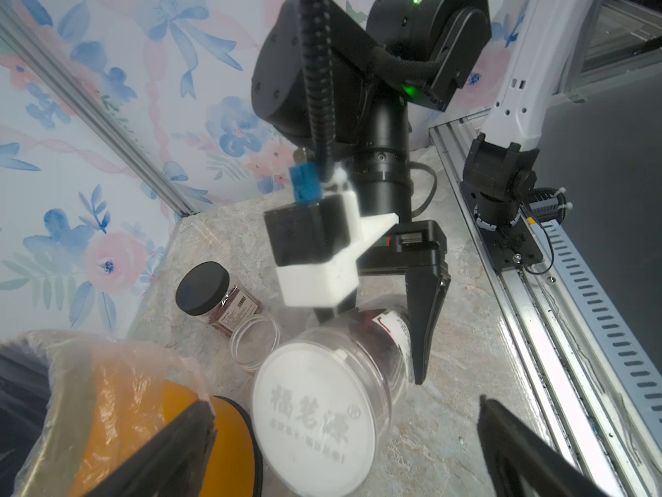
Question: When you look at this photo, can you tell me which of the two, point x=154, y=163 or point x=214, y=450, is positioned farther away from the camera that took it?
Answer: Point x=154, y=163.

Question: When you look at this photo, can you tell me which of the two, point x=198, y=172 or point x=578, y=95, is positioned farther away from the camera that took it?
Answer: Point x=198, y=172.

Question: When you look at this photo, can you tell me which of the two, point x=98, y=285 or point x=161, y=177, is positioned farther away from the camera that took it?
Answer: Point x=161, y=177.

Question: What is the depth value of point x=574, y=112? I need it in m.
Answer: 0.559 metres.

